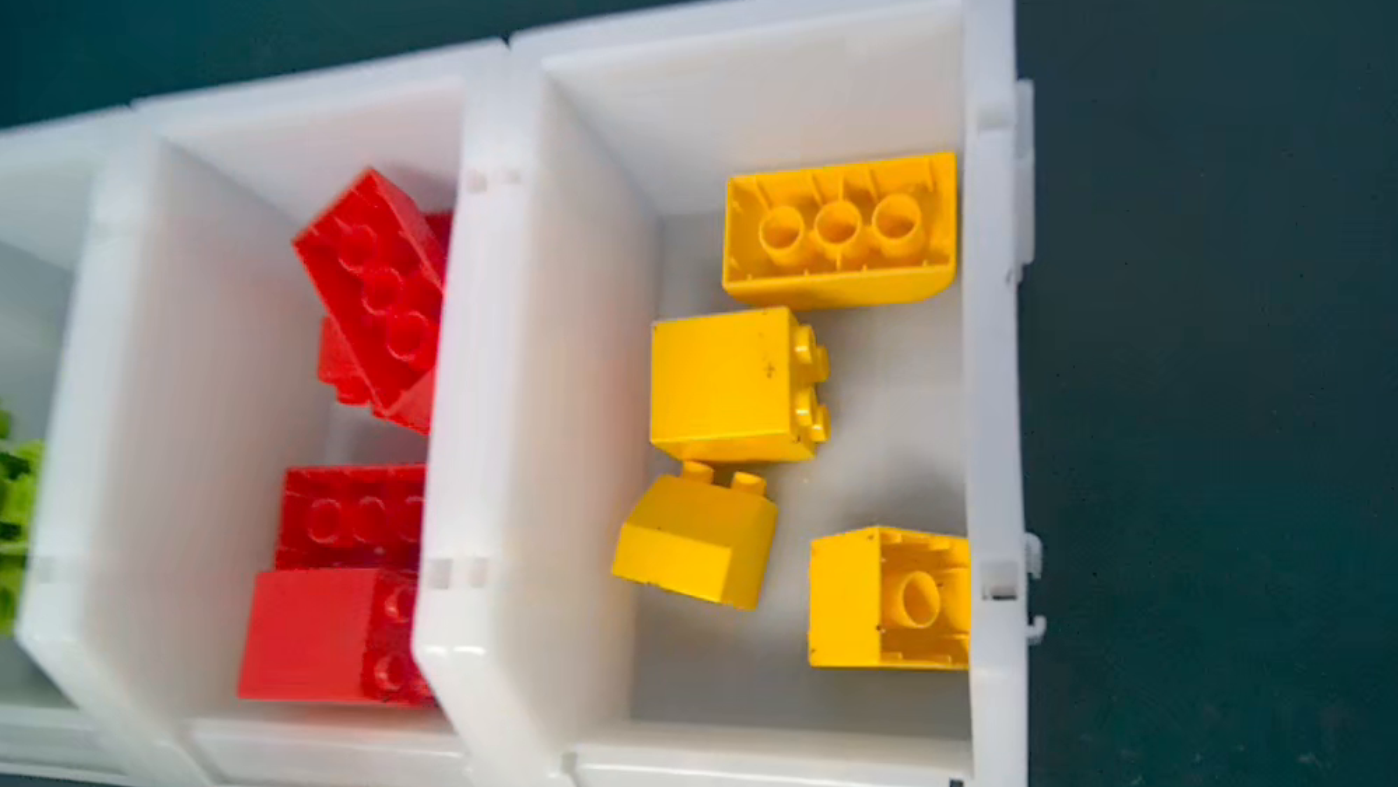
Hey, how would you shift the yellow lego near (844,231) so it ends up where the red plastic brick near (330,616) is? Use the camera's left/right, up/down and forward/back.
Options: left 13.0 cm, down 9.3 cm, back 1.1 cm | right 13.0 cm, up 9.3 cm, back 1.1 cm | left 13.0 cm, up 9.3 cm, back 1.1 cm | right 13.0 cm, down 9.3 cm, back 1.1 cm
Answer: left 13.0 cm, down 9.3 cm, back 1.1 cm
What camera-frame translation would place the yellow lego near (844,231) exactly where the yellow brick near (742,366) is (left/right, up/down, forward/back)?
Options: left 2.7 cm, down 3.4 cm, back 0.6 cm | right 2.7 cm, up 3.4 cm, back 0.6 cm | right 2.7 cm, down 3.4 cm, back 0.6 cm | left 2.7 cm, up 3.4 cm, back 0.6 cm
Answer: left 2.7 cm, down 3.4 cm, back 0.6 cm
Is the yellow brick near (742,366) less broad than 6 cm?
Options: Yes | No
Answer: Yes
